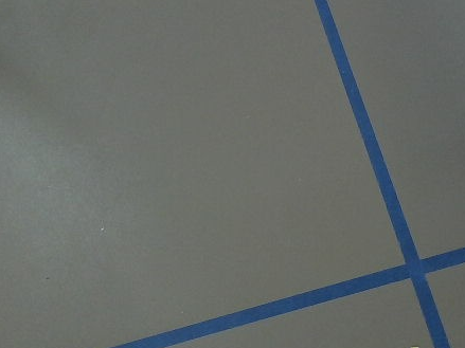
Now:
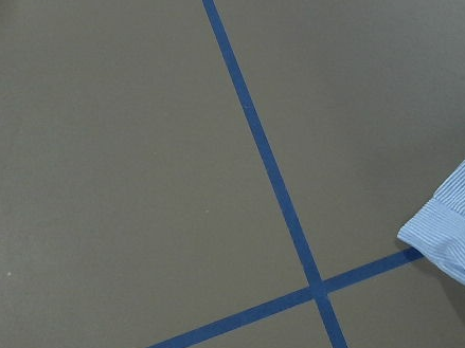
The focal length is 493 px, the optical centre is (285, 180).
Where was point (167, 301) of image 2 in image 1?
[257, 269]
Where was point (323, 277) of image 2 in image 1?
[421, 256]
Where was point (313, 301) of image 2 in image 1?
[409, 281]
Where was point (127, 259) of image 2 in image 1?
[218, 223]
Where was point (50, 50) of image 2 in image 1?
[142, 4]
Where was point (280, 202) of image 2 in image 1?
[377, 174]
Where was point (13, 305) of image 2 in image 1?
[106, 260]
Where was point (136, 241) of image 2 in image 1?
[226, 205]
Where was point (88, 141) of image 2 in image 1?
[180, 100]
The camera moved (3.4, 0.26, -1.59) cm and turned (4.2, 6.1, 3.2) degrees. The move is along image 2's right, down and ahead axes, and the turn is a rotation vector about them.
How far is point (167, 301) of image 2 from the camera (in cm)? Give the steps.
Match in image 1: (257, 269)
Lens distortion: small
Corrected for the turn = (257, 269) rotated by (-4.2, -6.1, -3.2) degrees = (209, 311)
Shift in x = 209 - 167 = 42 px
Pixels from centre = 209 - 285 = -76 px
Depth = (focal length * move right - pixels from centre * move ahead) / shift = (493 * 3.4 - (-76) * (-1.59)) / 42 = (1676.2 - 120.84) / 42 = 1555.36 / 42 = 37.0 cm
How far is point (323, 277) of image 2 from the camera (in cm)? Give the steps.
Match in image 1: (421, 256)
Lens distortion: small
Corrected for the turn = (421, 256) rotated by (-4.2, -6.1, -3.2) degrees = (372, 285)
Shift in x = 372 - 323 = 49 px
Pixels from centre = 372 - 285 = 87 px
Depth = (focal length * move right - pixels from centre * move ahead) / shift = (493 * 3.4 - 87 * (-1.59)) / 49 = (1676.2 - (-138.33)) / 49 = 1814.53 / 49 = 37.0 cm
